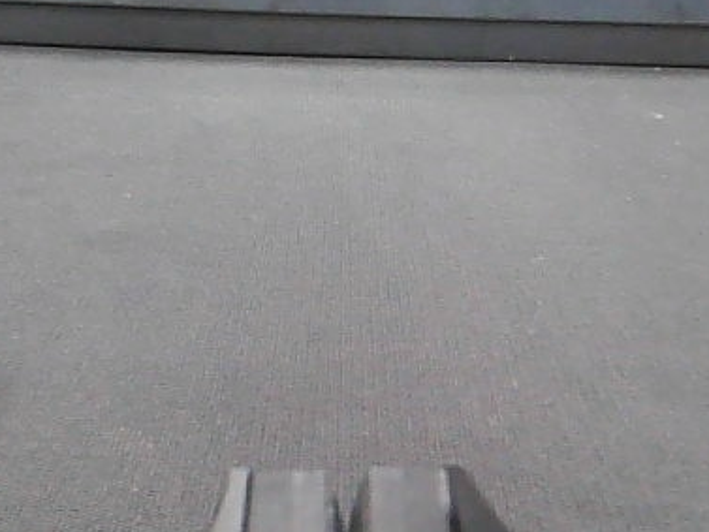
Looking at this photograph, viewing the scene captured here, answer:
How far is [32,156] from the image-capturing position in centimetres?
64.4

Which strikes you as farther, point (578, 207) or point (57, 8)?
point (57, 8)

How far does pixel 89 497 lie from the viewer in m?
0.32

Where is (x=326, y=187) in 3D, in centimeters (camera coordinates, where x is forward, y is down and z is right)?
(60.6, -5.2, -1.8)

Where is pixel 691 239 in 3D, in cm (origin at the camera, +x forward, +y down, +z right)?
(54.1, -1.5, 19.3)

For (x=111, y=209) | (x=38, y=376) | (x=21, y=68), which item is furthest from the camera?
(x=21, y=68)

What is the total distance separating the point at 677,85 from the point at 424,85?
0.24 metres

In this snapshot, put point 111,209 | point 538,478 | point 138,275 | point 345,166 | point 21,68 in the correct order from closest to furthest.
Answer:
point 538,478 → point 138,275 → point 111,209 → point 345,166 → point 21,68

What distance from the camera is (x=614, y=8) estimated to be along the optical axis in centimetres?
93.1

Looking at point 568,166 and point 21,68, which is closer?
point 568,166

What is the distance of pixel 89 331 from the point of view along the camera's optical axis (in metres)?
0.42

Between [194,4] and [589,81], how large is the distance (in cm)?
38.6

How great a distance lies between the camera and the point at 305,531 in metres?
0.10

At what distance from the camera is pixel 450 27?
0.93 m

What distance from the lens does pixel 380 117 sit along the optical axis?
29.74 inches

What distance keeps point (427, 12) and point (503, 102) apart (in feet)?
0.56

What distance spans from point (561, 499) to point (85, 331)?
0.736 feet

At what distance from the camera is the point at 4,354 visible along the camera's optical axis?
0.40m

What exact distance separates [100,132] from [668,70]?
559 millimetres

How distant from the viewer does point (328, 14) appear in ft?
3.02

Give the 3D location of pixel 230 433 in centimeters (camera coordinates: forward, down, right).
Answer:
(35.4, 6.4, -4.7)

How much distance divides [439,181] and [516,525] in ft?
1.11

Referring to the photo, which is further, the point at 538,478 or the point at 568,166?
the point at 568,166
